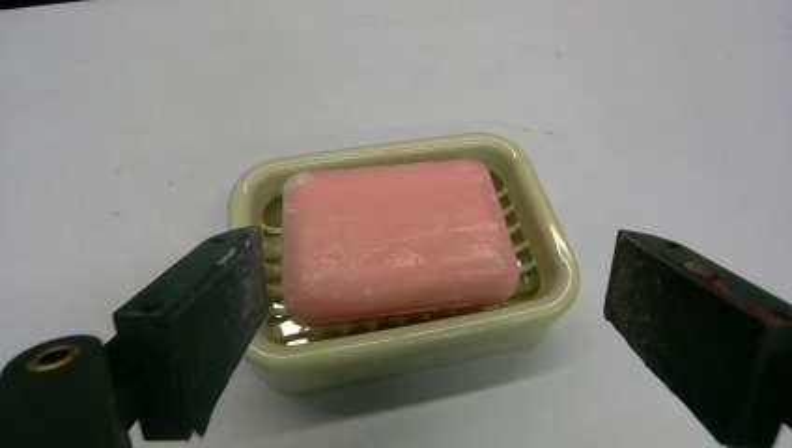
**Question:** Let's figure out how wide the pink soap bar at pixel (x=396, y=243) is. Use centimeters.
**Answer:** Somewhere near 5.2 centimeters.

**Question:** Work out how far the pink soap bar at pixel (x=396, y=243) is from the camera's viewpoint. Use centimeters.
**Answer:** Its depth is about 13.2 centimeters.

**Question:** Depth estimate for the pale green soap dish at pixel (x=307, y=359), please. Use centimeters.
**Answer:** 12.5 centimeters or so.

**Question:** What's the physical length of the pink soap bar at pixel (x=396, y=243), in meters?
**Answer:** Roughly 0.074 meters at its longest.

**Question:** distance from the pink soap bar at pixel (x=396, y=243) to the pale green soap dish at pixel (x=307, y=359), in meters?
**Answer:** Around 0.046 meters, point to point.

